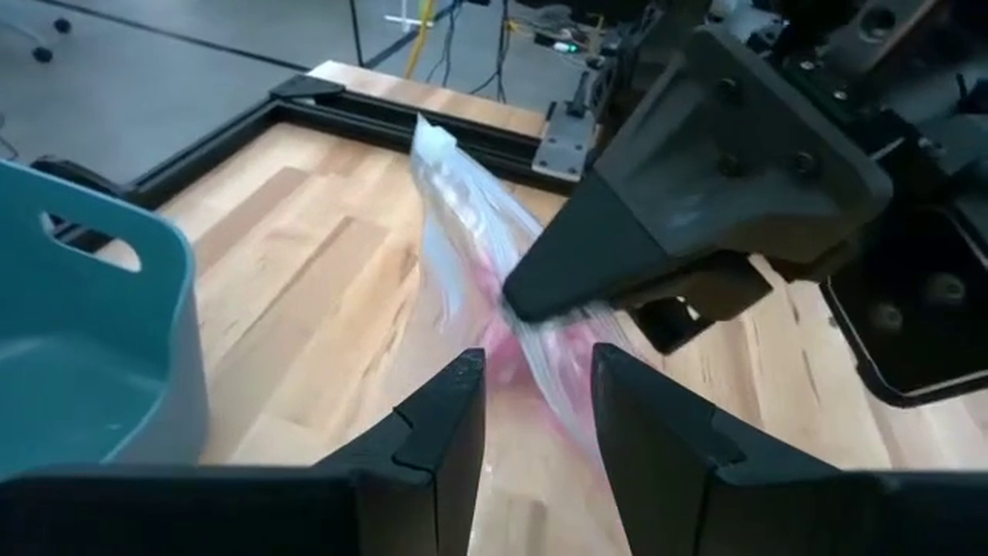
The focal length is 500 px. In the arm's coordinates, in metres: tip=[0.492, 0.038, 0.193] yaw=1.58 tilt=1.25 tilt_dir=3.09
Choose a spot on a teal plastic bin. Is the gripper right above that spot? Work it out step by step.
Teal plastic bin: pixel (101, 354)
Spot straight below the gripper: below the image
Error right in the image ≈ -0.224 m
Error up in the image ≈ 0.131 m
Image right, in the arm's axes = (cos(yaw), sin(yaw)) = (cos(1.58), sin(1.58)) = (-0.009, 1.000)
Image up, in the arm's axes = (-sin(yaw), cos(yaw)) = (-1.000, -0.009)
Move = error right × image right + error up × image up = -0.224 × (-0.009, 1.000) + 0.131 × (-1.000, -0.009) = (-0.129, -0.225) m
Target = tip + move = (0.492, 0.038) + (-0.129, -0.225) = (0.363, -0.187) m
Distance to move = √((-0.129)² + (-0.225)²) = 0.259 m
Lined up (within 0.02 m)? 0.259 ≥ 0.02, so no
